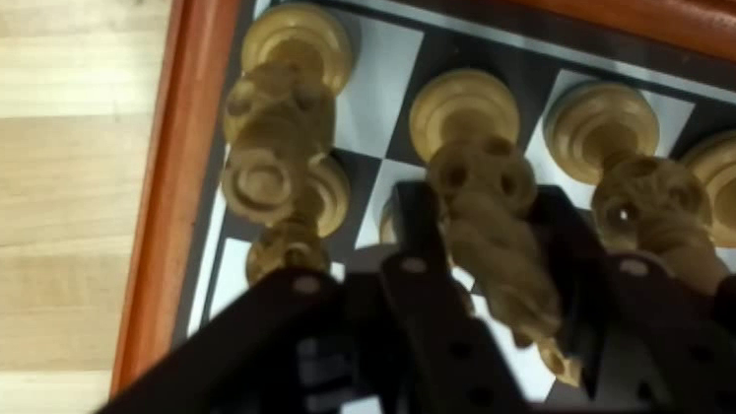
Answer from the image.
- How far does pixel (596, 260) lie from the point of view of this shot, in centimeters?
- 13.5 centimeters
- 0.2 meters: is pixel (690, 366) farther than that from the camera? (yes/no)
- no
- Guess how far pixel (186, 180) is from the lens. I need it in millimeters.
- 216 millimeters
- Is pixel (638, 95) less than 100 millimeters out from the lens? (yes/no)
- no
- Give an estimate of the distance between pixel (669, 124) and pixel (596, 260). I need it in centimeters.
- 8.4 centimeters
